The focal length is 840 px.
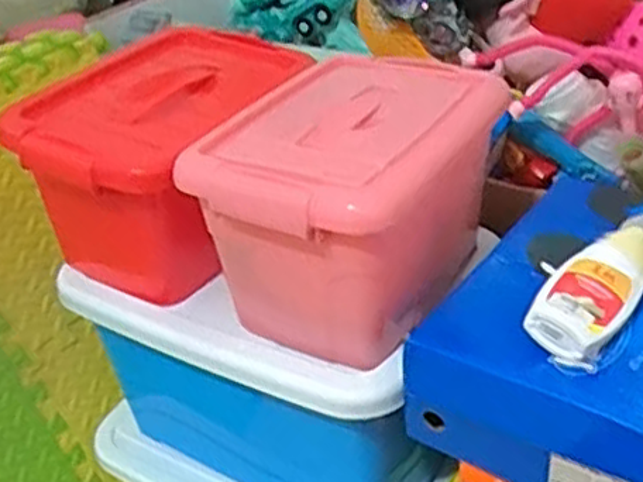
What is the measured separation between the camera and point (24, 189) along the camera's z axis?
37.67 inches

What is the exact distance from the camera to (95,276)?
821 millimetres

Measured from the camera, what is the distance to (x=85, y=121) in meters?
0.722

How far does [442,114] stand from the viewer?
660mm

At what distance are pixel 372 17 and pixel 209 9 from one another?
1.081 feet

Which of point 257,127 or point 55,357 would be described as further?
point 55,357

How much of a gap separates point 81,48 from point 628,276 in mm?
719

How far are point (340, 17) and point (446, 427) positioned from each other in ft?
2.228

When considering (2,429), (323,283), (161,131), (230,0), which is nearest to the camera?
(323,283)

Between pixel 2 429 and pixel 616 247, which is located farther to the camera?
pixel 2 429

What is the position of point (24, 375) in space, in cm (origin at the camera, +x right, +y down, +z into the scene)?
(-34.0, 15.4, 95.9)

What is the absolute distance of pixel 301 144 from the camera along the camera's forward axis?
25.48 inches

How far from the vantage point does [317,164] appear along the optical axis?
0.612 meters

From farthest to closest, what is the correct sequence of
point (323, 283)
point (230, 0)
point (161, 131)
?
point (230, 0)
point (161, 131)
point (323, 283)

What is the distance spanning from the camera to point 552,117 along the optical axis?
36.43 inches

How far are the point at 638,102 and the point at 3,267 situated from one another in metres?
0.714

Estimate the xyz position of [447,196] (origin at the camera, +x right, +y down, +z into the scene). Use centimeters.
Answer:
(10.0, -3.5, 66.2)

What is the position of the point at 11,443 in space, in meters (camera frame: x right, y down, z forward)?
(-0.353, 0.231, 0.955)

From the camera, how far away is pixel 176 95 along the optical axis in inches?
30.82

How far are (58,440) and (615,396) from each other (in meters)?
0.688

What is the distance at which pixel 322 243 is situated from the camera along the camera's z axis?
0.596 m

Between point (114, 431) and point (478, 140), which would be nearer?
point (478, 140)

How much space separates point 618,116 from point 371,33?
0.307 m
